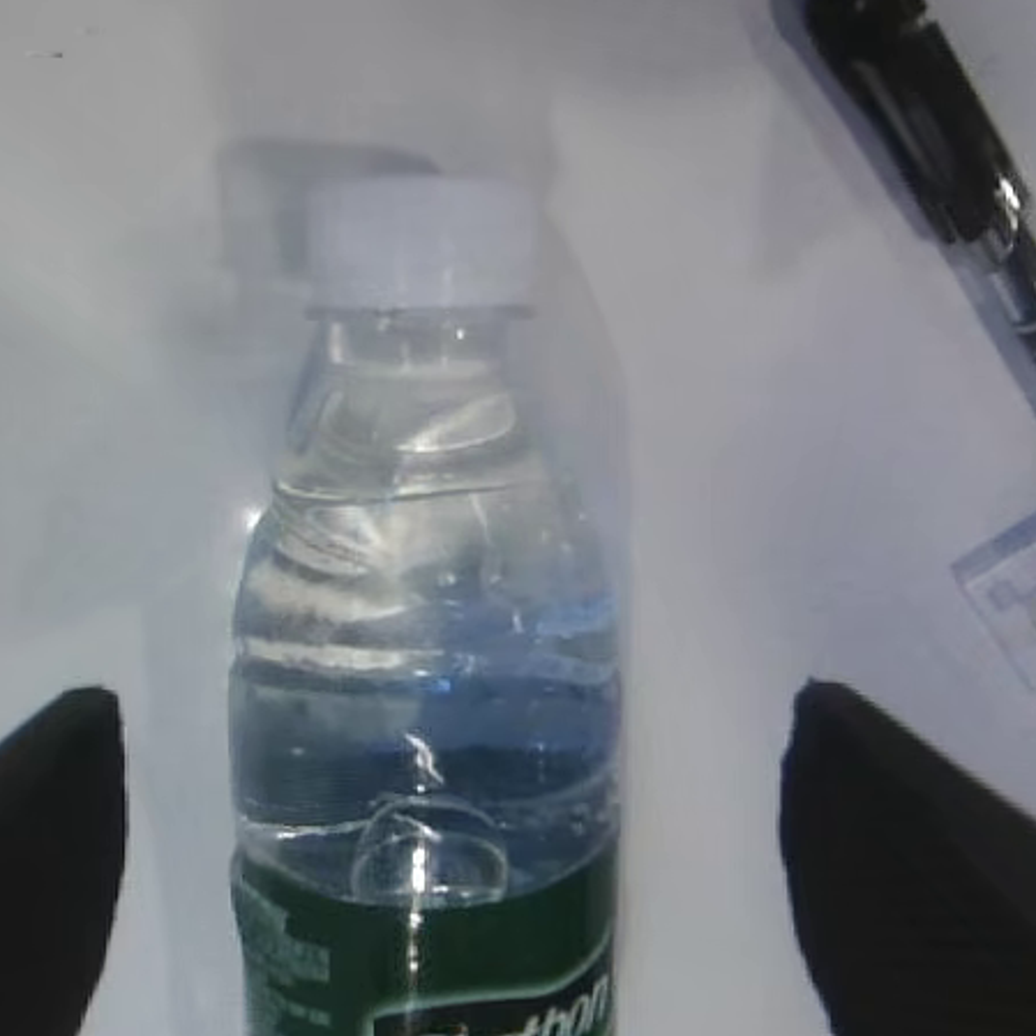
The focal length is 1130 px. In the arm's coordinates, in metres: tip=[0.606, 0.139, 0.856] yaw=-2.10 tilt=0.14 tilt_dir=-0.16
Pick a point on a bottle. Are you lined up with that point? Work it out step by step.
Bottle: pixel (428, 688)
Spot straight below the gripper: (461, 648)
Offset right in the picture ≈ -0.005 m
Offset up in the picture ≈ -0.006 m
Picture right, in the arm's axes = (cos(yaw), sin(yaw)) = (cos(-2.10), sin(-2.10)) = (-0.505, -0.863)
Picture up, in the arm's axes = (-sin(yaw), cos(yaw)) = (0.863, -0.505)
Move = offset right × picture right + offset up × picture up = -0.005 × (-0.505, -0.863) + (-0.006) × (0.863, -0.505) = (-0.003, 0.007) m
Goal = tip + move = (0.606, 0.139) + (-0.003, 0.007) = (0.603, 0.146) m
Length of the move = √((-0.003)² + 0.007²) = 0.008 m
Lined up (within 0.02 m)? 0.008 < 0.02, so yes
